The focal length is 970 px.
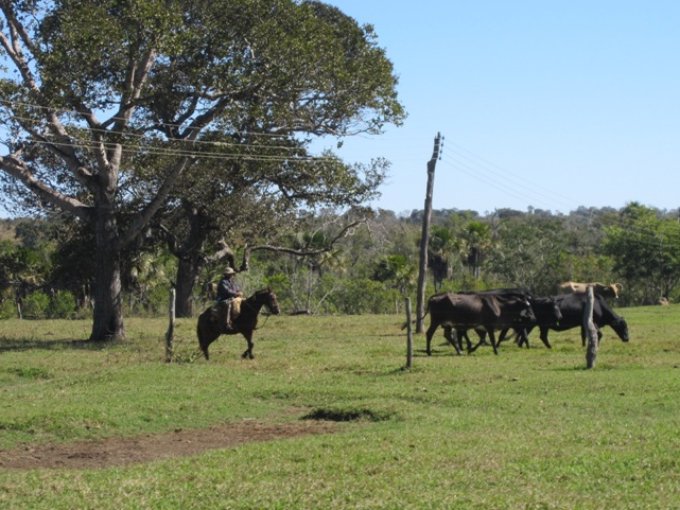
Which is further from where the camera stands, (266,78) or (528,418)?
(266,78)

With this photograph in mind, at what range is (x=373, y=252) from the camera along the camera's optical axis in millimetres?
76090

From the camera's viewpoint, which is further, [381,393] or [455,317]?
[455,317]

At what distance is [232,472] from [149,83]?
20855 mm

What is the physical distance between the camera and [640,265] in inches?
2462

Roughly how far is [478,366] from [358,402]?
6.01 metres

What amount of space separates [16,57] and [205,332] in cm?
1022

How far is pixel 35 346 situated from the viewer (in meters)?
28.2

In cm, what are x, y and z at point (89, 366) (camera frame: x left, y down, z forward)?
(591, 263, 2298)

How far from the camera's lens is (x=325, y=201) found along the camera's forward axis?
36.8 metres

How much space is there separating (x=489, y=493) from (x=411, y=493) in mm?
769

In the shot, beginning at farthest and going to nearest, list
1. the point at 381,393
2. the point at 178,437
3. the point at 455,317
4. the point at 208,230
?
1. the point at 208,230
2. the point at 455,317
3. the point at 381,393
4. the point at 178,437

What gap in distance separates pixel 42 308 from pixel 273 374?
2843cm

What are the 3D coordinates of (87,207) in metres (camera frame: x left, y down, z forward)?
(7.80, -1.47, 30.11)

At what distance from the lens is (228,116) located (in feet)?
99.8

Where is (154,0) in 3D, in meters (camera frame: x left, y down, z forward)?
(5.07, -6.96, 26.65)

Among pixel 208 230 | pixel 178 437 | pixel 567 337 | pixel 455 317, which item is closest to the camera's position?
pixel 178 437

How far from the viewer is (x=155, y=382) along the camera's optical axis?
1973 cm

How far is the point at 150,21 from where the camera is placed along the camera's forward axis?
2628 centimetres

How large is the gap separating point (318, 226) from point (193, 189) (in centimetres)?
761

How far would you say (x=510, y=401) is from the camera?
1617 centimetres

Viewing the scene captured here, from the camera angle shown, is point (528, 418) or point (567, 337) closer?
point (528, 418)

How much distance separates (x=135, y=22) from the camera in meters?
26.5
